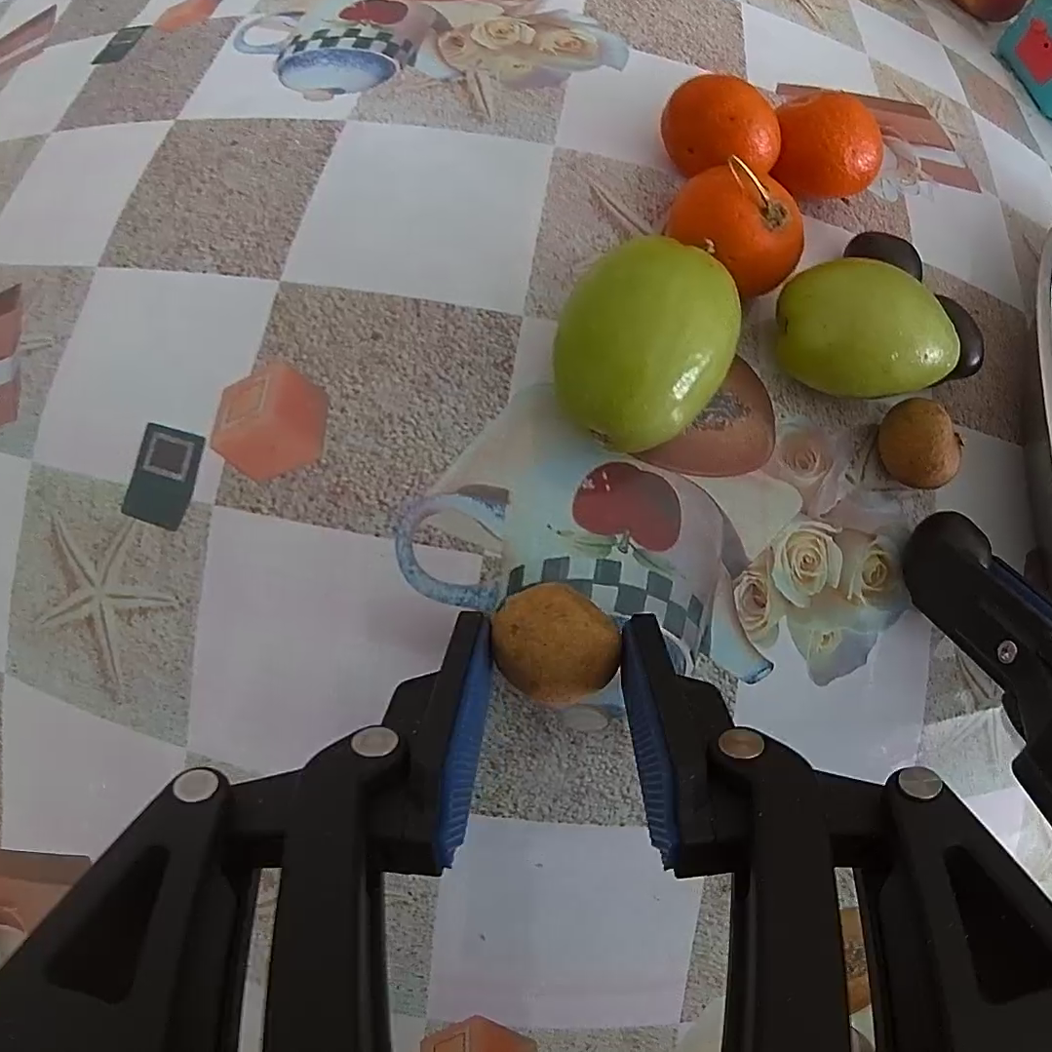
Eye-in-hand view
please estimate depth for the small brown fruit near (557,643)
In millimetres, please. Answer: approx. 111 mm
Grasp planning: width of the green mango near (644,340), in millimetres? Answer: approx. 37 mm
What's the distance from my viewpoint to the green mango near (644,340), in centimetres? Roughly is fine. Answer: approx. 11 cm
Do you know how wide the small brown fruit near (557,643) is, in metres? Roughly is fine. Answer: approx. 0.03 m
